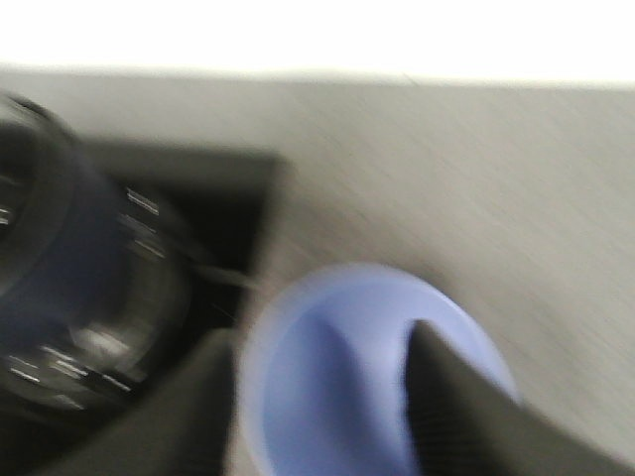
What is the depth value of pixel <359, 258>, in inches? 15.8 in.
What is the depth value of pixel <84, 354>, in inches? 13.8 in.
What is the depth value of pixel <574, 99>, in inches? 17.3 in.
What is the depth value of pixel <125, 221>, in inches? 14.7 in.
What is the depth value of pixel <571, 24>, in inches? 16.1 in.
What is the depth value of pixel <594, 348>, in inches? 13.2 in.
